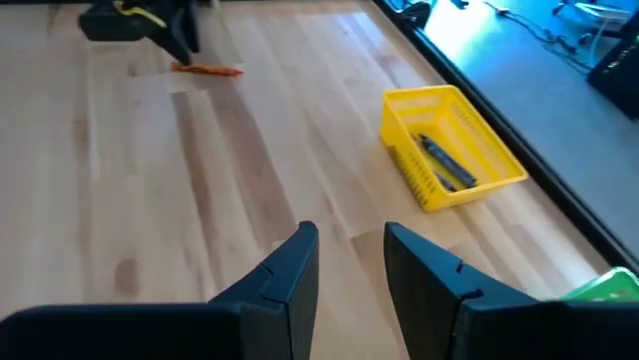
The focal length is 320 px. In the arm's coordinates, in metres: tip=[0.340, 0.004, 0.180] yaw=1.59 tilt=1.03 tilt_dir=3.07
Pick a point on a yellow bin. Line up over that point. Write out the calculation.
Yellow bin: pixel (454, 145)
Spot straight below the gripper: (304, 349)
Offset right in the image ≈ 0.185 m
Offset up in the image ≈ 0.243 m
Image right, in the arm's axes = (cos(yaw), sin(yaw)) = (cos(1.59), sin(1.59)) = (-0.019, 1.000)
Image up, in the arm's axes = (-sin(yaw), cos(yaw)) = (-1.000, -0.019)
Move = offset right × image right + offset up × image up = 0.185 × (-0.019, 1.000) + 0.243 × (-1.000, -0.019) = (-0.247, 0.180) m
Target = tip + move = (0.340, 0.004) + (-0.247, 0.180) = (0.093, 0.184) m
Length of the move = √((-0.247)² + 0.180²) = 0.306 m
Lined up before the move (within 0.02 m)? 0.306 ≥ 0.02, so no
